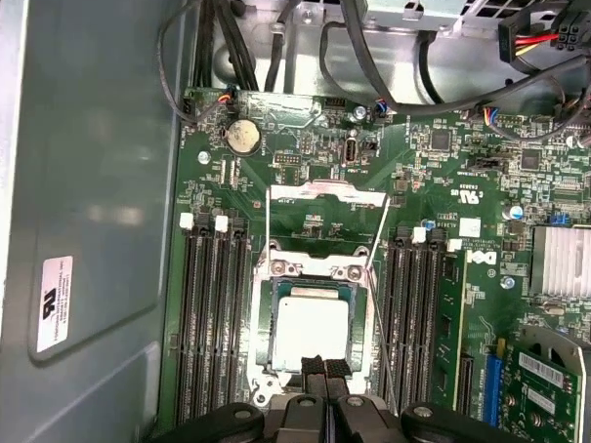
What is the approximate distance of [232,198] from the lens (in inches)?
9.47

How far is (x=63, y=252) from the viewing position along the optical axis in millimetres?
134

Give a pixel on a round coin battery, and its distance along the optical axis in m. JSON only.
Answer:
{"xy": [243, 135], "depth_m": 0.235}

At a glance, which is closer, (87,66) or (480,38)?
(87,66)

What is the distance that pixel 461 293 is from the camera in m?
0.207

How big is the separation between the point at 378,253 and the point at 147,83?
0.525ft

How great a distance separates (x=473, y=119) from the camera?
24.0 cm

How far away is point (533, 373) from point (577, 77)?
0.612ft

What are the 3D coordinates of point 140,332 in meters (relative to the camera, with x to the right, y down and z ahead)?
(-0.083, 0.060, 0.207)

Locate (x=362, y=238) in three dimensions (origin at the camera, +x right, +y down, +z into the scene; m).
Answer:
(0.042, 0.011, 0.240)

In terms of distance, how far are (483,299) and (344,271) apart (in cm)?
9.0

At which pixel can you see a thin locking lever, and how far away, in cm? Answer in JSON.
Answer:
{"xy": [377, 309], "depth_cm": 23.3}

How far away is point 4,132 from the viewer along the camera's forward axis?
9.5 centimetres

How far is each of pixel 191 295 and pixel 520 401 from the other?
0.195 m

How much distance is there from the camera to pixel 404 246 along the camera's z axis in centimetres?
23.2

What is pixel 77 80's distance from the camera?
134mm

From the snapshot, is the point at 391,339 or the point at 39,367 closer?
the point at 39,367

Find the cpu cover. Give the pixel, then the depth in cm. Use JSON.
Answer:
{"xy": [326, 191], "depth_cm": 23.8}

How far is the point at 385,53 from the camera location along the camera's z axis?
10.07 inches

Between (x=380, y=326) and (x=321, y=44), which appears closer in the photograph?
(x=380, y=326)
